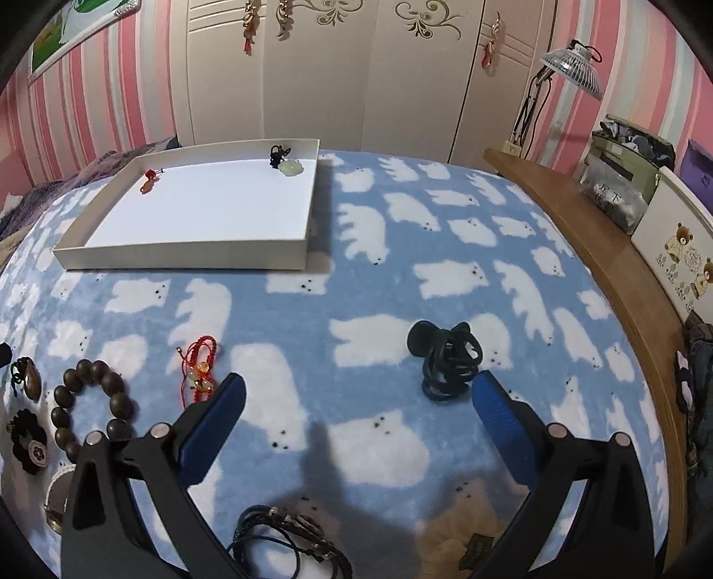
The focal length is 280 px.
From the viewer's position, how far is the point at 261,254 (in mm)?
212

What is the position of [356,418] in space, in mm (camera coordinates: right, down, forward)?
(-1, 79, 158)

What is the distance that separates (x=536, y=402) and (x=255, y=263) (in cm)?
25.7

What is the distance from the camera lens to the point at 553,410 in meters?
0.165

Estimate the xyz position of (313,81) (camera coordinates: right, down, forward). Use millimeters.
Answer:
(-163, -786, 792)

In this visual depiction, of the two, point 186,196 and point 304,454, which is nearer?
point 304,454

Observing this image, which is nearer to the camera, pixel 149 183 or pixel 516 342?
pixel 516 342

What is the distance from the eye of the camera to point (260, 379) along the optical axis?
16.6 centimetres

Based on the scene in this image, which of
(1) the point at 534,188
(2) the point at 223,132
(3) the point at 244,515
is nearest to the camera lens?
(3) the point at 244,515

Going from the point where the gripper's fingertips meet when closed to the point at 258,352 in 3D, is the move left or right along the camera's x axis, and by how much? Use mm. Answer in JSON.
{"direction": "left", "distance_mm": 70}

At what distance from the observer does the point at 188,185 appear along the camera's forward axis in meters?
0.308

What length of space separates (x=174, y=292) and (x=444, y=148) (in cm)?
119.2

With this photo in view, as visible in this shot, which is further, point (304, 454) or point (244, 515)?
point (304, 454)

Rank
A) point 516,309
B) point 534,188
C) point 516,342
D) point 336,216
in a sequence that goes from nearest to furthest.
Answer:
point 516,342, point 516,309, point 336,216, point 534,188

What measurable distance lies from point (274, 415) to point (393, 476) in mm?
82

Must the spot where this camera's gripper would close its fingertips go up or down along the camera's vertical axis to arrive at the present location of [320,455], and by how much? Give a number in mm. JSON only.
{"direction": "down", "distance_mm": 60}

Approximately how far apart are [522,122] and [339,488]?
1202 millimetres

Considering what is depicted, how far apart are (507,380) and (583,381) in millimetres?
98

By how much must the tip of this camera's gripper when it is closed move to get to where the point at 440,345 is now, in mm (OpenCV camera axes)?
(48, -5, 24)

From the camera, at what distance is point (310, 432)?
14.9 centimetres

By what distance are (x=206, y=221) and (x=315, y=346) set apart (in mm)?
193

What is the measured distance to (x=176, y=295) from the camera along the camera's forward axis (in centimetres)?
19.8

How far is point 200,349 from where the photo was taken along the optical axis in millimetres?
172

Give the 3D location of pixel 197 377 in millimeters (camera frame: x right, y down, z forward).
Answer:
(-106, 56, 154)

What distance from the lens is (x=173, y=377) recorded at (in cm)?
15.5

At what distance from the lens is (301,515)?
11.4cm

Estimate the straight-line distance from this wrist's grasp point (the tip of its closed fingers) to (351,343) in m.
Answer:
0.065
